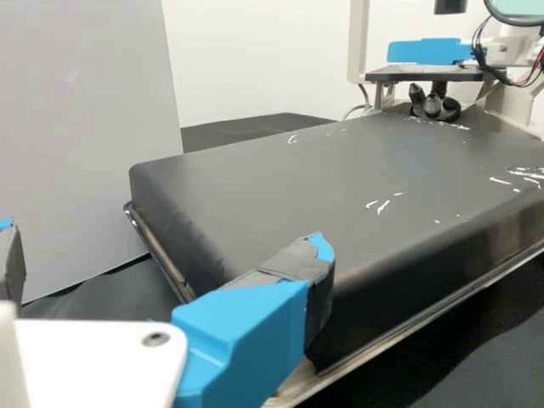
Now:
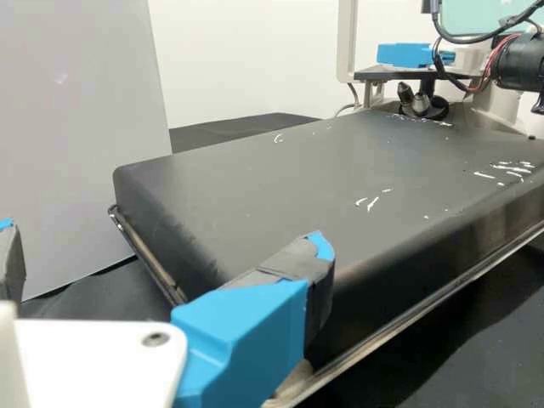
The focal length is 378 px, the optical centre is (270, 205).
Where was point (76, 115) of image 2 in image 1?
[90, 115]
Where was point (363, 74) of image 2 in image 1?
[375, 75]
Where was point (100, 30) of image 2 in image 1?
[114, 31]
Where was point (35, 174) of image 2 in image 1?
[49, 173]
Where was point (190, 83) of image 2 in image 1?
[201, 83]
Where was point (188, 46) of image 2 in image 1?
[199, 46]
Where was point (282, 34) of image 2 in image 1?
[293, 34]
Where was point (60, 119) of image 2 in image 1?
[75, 119]
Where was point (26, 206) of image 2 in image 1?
[41, 204]
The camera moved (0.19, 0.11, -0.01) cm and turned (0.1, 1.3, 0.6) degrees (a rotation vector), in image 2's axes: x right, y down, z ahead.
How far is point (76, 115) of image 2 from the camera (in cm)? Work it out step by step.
Same point in image 1: (90, 115)
Lens distortion: small
With the camera's turn undone = (90, 115) rotated by (-0.1, -1.3, -0.6) degrees = (78, 117)
Disparity in x = 78 − 76 = 2 px, too small to triangulate
Estimated depth ≈ 32.8 cm
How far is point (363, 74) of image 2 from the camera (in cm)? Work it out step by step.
Same point in image 1: (375, 75)
Lens distortion: small
With the camera's turn undone = (375, 75) rotated by (-0.1, -1.3, -0.6) degrees = (364, 75)
Disparity in x = 364 − 363 = 1 px, too small to triangulate
Estimated depth ≈ 57.8 cm
